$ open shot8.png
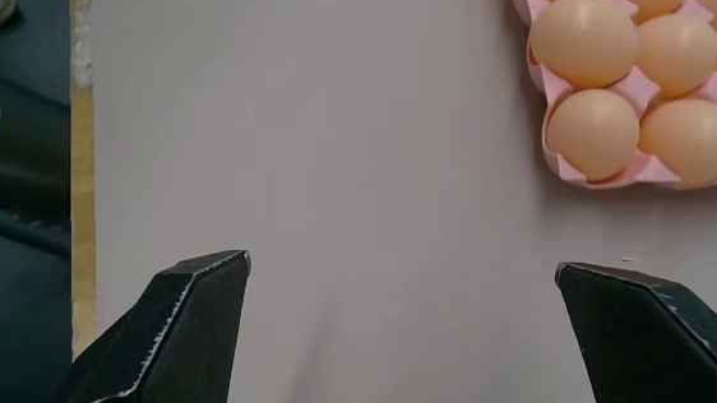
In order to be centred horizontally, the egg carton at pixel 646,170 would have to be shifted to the left.
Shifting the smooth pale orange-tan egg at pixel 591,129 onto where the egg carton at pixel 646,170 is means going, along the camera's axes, 0.026 m to the right, 0.016 m down and 0.006 m forward.
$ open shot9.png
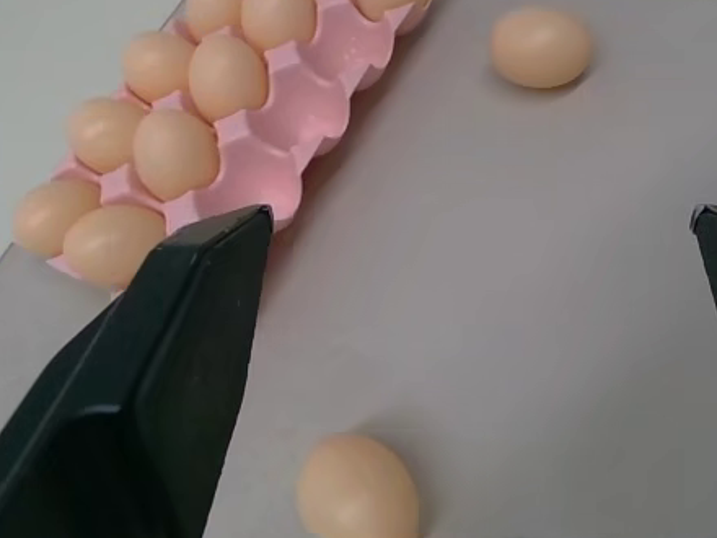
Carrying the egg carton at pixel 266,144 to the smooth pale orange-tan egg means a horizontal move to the left in the frame.
